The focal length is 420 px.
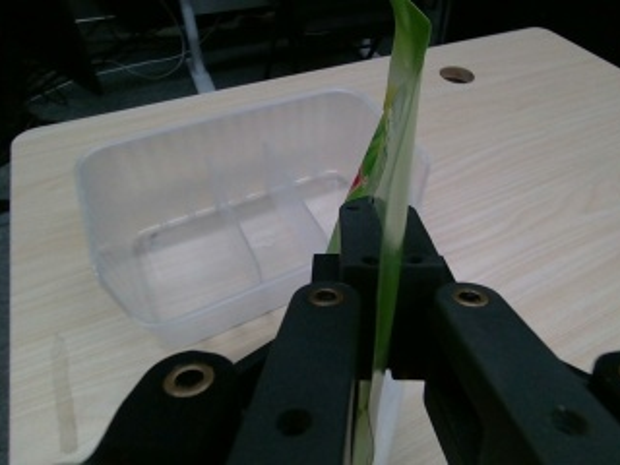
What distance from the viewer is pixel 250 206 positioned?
40.3 cm

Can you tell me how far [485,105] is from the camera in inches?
20.55

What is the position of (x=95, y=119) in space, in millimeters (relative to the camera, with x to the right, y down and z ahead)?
(-244, -130, 499)

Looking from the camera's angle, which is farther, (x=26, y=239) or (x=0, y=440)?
(x=0, y=440)

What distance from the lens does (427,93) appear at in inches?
21.17

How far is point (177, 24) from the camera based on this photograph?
1.904m

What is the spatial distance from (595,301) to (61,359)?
16.25 inches

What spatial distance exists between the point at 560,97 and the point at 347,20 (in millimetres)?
786

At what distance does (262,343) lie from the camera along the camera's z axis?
1.025 ft

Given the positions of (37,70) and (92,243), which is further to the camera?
(37,70)

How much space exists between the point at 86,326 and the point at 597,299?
0.405 metres

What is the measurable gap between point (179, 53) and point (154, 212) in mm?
1719

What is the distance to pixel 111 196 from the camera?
338mm

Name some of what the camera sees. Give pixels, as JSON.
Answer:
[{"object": "pouch", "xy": [400, 146]}]

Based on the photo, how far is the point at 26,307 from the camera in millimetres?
336

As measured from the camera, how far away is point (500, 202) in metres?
0.407

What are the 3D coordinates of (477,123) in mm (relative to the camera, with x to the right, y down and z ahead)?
(205, -134, 496)

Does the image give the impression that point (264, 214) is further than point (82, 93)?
No
